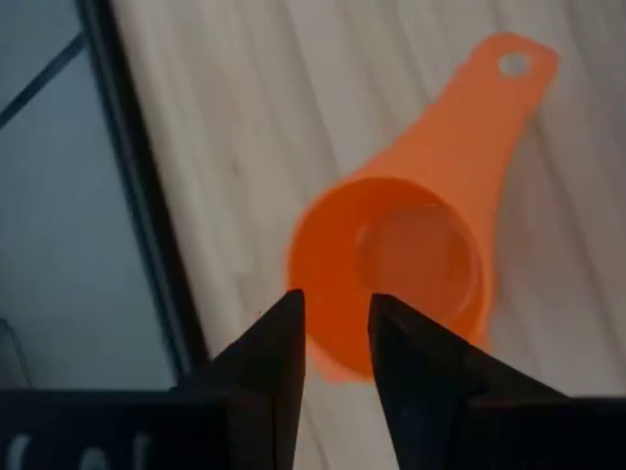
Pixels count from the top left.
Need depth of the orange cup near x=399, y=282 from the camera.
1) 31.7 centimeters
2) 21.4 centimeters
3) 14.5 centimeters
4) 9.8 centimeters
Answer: 2
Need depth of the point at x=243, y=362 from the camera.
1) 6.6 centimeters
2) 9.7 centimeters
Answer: 1
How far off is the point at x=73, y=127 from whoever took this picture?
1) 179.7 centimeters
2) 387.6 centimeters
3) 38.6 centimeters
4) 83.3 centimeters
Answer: 1
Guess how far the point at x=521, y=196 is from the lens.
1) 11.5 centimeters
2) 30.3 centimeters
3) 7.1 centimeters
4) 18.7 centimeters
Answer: 4
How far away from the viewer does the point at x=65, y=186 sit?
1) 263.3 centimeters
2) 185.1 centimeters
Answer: 2
